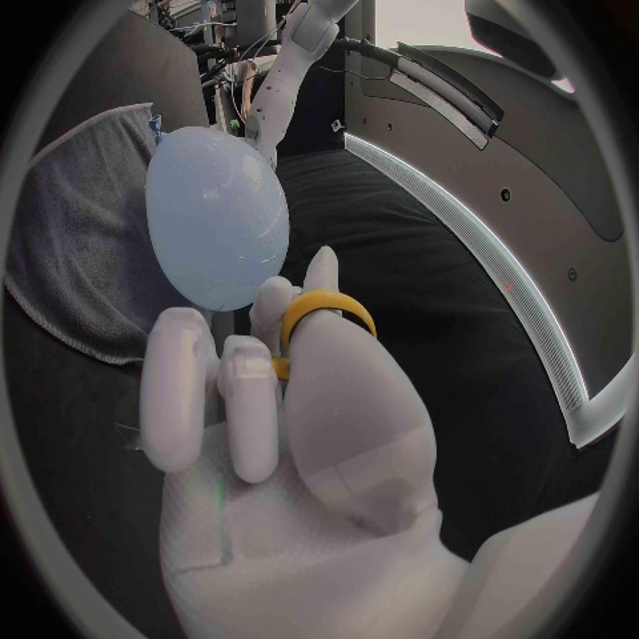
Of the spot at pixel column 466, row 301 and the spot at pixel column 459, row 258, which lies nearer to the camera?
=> The spot at pixel column 466, row 301
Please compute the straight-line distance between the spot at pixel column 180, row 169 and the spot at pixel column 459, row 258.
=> About 66 in
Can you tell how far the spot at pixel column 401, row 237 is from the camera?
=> About 49 in
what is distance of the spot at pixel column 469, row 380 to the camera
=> About 27 in
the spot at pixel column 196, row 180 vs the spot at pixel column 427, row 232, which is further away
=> The spot at pixel column 427, row 232
